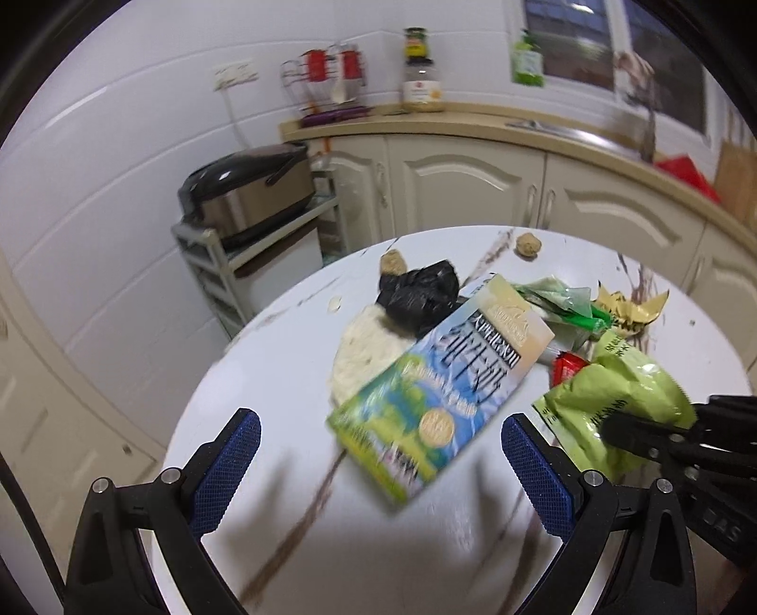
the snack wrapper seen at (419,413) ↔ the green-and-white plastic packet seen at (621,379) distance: 11.6 cm
